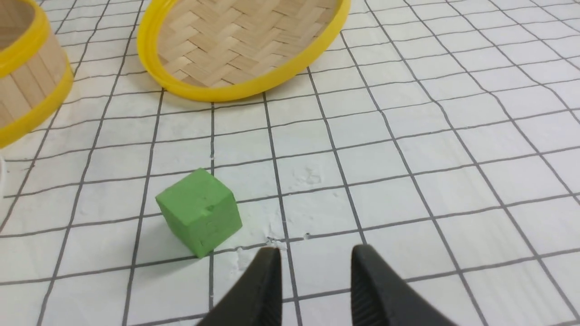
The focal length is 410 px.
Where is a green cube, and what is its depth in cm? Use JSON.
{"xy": [196, 203], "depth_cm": 24.1}
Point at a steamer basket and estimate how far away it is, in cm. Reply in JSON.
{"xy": [224, 48], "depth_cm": 41.3}
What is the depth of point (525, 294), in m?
0.226
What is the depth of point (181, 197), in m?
0.245
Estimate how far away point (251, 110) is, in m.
0.366
